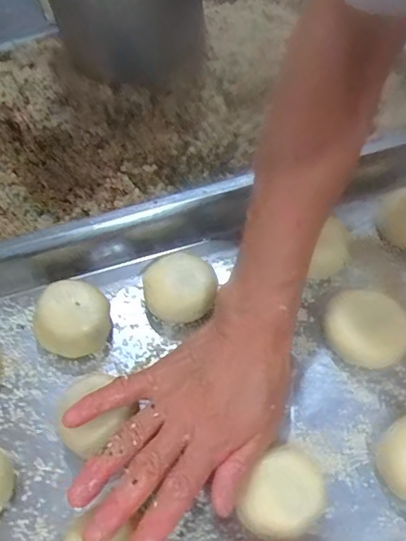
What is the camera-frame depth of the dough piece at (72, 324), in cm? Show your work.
Edges: (72, 279), (72, 358)
Real size across the line of sight ≈ 5.6 cm
Apparent size = 358 - 279 = 79 px
Focal length ≈ 500 px
Depth = focal length * real size / apparent size = 500 * 5.6 / 79 = 35.4 cm
